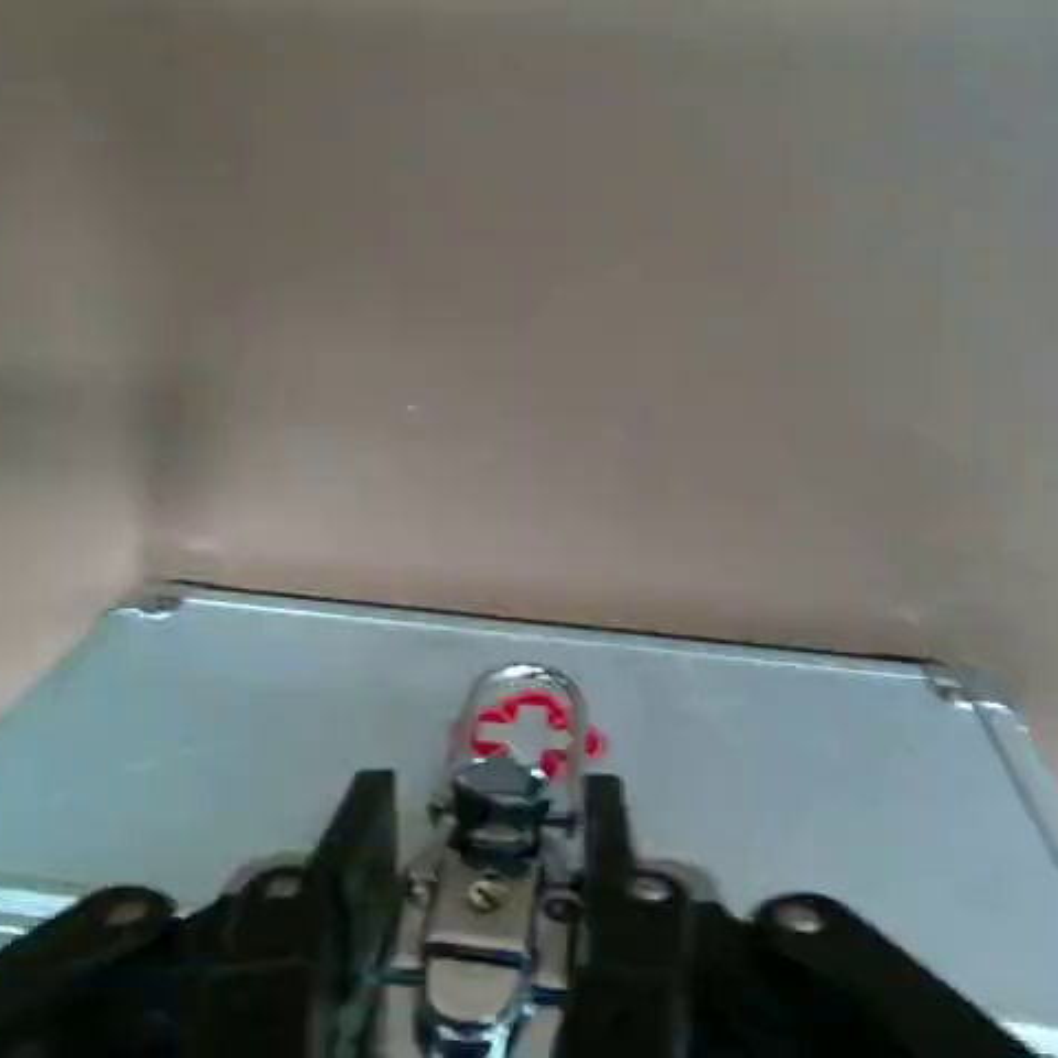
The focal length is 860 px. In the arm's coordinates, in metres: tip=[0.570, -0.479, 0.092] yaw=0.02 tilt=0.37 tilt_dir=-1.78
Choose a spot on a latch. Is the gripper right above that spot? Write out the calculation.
Latch: at (488, 849)
Spot straight below the gripper: (489, 818)
Offset right in the image: about 0.001 m
Offset up in the image: about 0.002 m
Image right, in the arm's axes = (cos(yaw), sin(yaw)) = (cos(0.02), sin(0.02)) = (1.000, 0.020)
Image up, in the arm's axes = (-sin(yaw), cos(yaw)) = (-0.020, 1.000)
Move = offset right * image right + offset up * image up = 0.001 * (1.000, 0.020) + 0.002 * (-0.020, 1.000) = (0.001, 0.002) m
Target = tip + move = (0.570, -0.479) + (0.001, 0.002) = (0.571, -0.477) m
Distance to move = sqrt(0.001^2 + 0.002^2) = 0.002 m
Lined up (within 0.02 m)? 0.002 < 0.02, so yes
